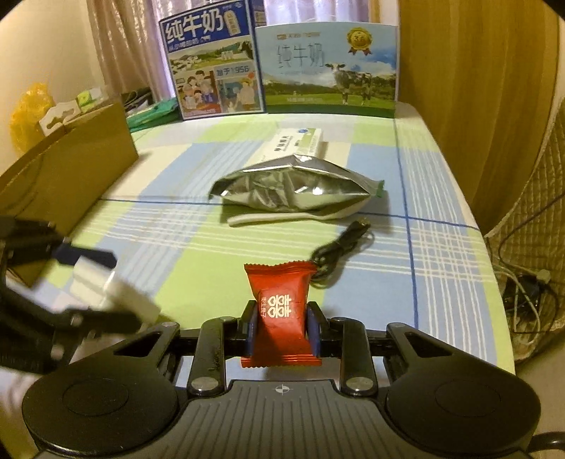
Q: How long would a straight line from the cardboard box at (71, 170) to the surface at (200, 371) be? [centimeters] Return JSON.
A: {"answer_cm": 41.8}
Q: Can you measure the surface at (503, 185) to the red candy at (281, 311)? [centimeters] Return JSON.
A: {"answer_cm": 88.2}
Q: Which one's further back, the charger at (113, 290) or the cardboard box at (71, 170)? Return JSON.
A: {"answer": "cardboard box"}
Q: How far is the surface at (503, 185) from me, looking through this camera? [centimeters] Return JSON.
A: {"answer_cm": 61.0}
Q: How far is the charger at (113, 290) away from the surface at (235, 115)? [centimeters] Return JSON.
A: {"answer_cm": 52.6}
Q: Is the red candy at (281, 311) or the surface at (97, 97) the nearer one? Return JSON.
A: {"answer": "red candy at (281, 311)"}
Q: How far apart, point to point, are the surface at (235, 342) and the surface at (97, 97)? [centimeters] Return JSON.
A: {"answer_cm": 168.7}
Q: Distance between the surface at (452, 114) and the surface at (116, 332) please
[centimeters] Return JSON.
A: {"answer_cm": 78.3}
